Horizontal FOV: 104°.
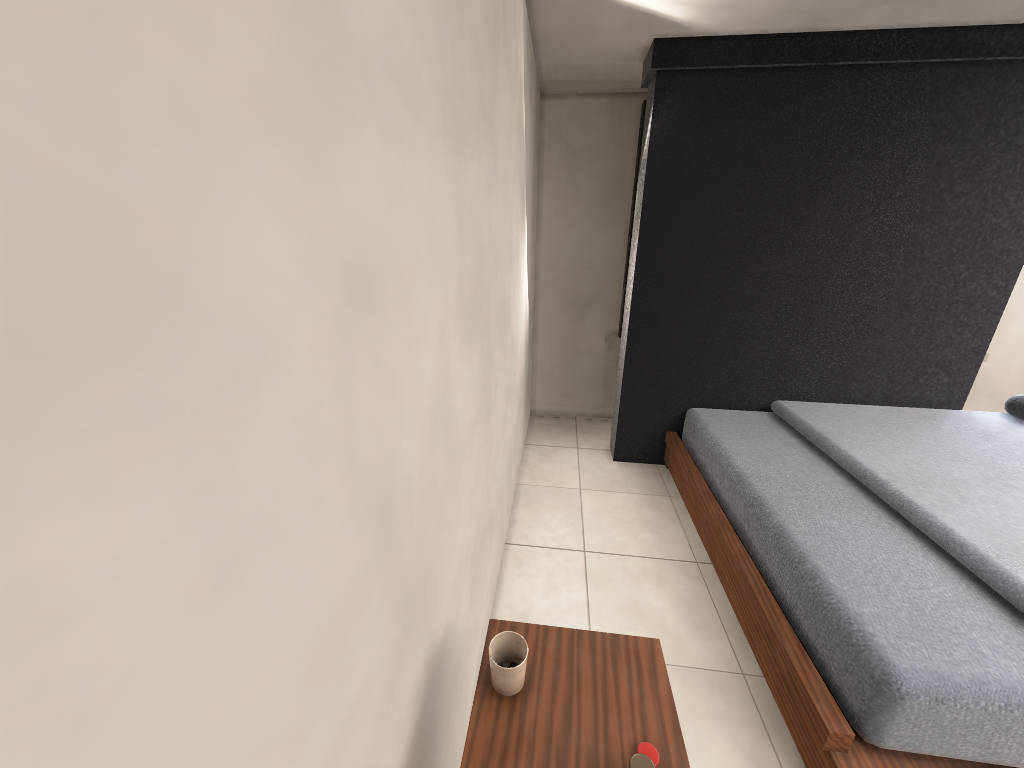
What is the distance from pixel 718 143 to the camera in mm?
2383

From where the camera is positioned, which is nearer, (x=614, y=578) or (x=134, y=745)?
(x=134, y=745)

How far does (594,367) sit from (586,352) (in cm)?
16.5

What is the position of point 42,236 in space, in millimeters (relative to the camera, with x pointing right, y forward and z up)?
(-221, 189, 69)

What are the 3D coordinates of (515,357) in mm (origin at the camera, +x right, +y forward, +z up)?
(20, 2329, 154)

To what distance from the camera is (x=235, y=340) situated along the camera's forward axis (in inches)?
12.01

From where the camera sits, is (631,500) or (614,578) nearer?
(614,578)

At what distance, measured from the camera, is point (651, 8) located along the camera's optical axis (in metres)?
1.954

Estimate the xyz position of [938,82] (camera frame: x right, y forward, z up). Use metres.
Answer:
(2.309, 2.171, 1.632)

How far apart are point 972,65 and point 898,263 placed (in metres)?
1.011

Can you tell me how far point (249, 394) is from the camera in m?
0.322

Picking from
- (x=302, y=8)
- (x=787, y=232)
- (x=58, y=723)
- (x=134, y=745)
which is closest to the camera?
(x=58, y=723)

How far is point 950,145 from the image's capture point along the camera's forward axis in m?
2.254

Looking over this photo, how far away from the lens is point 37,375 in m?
0.190

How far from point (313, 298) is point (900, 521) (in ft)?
7.759

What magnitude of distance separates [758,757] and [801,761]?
13.8 centimetres

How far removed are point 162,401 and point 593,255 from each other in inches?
138.32

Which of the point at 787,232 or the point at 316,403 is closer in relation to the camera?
the point at 316,403

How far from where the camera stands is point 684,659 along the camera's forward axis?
1.660 metres

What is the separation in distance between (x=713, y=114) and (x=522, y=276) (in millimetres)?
1441

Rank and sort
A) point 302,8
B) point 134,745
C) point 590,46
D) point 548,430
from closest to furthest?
point 134,745 < point 302,8 < point 590,46 < point 548,430

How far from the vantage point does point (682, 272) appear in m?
2.642

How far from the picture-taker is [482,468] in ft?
4.666
